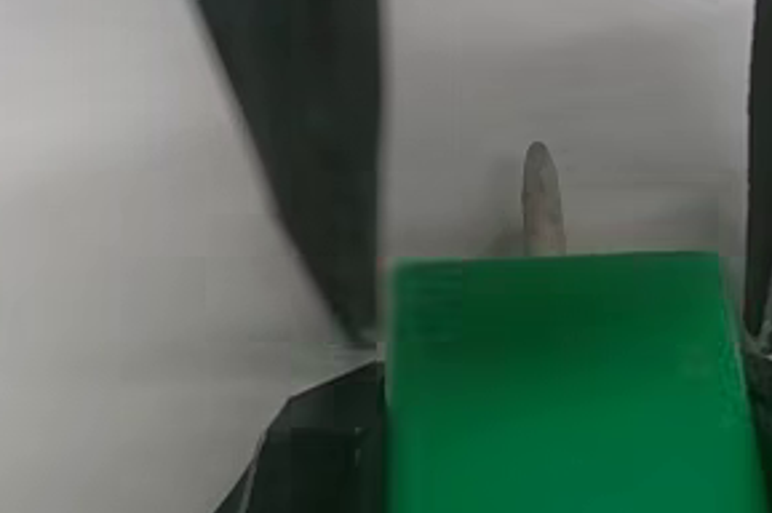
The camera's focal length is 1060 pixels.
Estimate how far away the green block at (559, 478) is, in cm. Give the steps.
Physical span ~ 2.6 cm
Edge pixels: (390, 485), (761, 470)
Span in the image = sqrt((761 - 390)**2 + (485 - 470)**2) = 371 px
Distance = focal length * physical span / span in the image = 1060 * 2.6 / 371 = 7.4 cm
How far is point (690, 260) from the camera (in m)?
0.085
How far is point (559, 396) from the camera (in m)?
0.079
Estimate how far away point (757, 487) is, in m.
0.074
